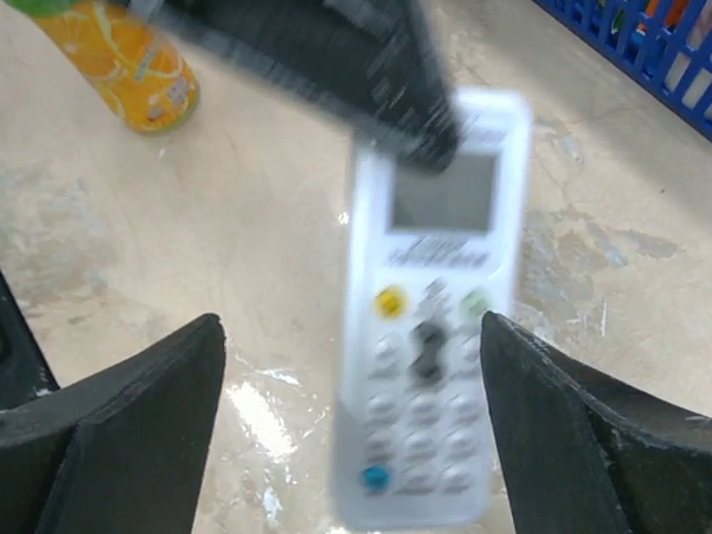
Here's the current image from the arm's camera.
lens-to-point <15, 32> distance (centimeters) = 48.0
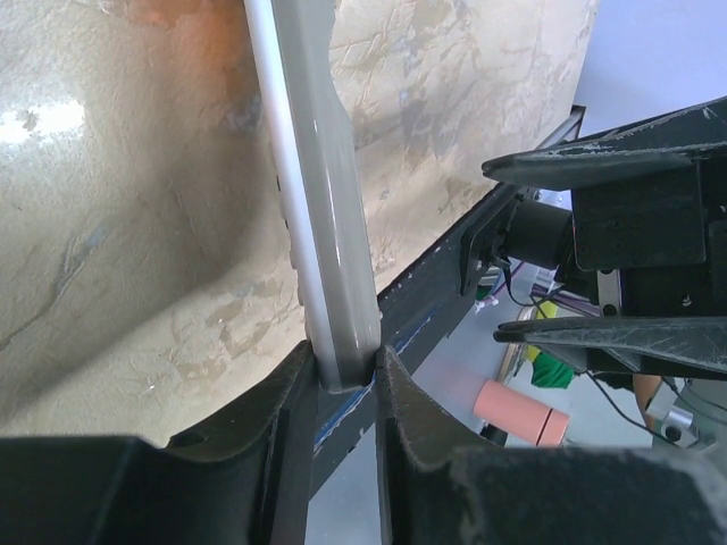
lens-to-point <704, 394> distance (centimeters) = 75.5
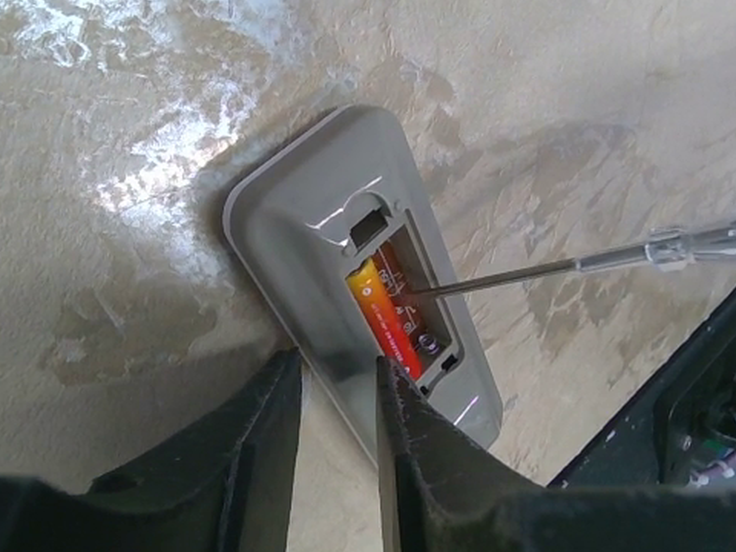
lens-to-point <584, 292> distance (centimeters) = 26.1
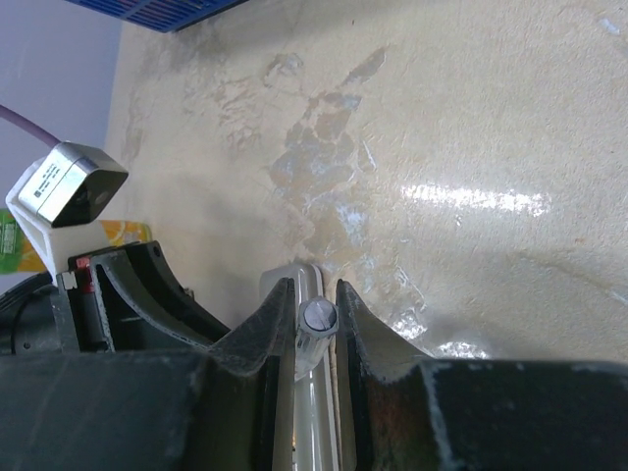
lens-to-point <577, 39> distance (centimeters) = 14.6
